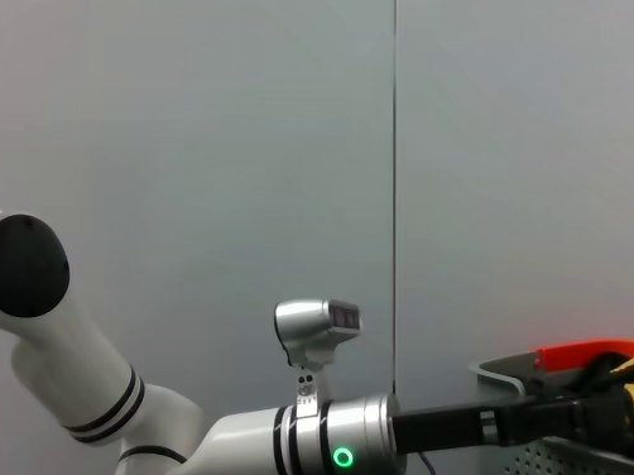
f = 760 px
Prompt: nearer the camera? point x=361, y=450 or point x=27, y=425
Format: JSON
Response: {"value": "point x=361, y=450"}

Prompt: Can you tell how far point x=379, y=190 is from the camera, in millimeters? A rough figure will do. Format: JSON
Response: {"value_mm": 737}

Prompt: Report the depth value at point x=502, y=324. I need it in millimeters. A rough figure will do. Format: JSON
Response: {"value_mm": 752}

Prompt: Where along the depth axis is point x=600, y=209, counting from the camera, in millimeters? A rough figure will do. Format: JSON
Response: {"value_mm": 763}

